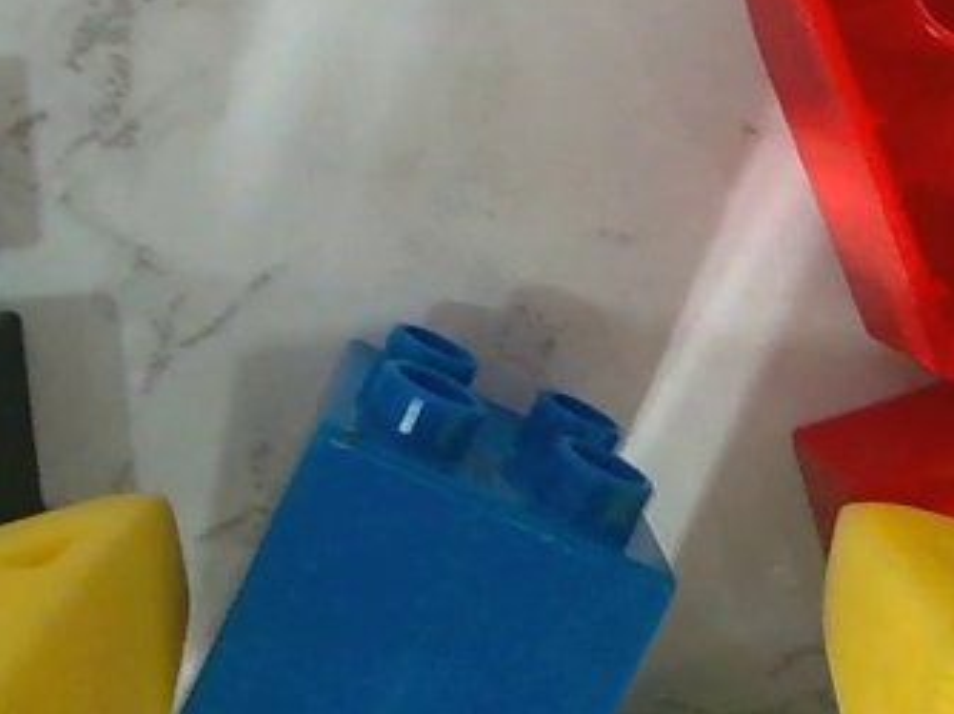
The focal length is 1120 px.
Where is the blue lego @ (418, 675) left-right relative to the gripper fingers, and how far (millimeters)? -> 7 left
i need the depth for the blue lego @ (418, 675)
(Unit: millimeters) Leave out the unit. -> 88
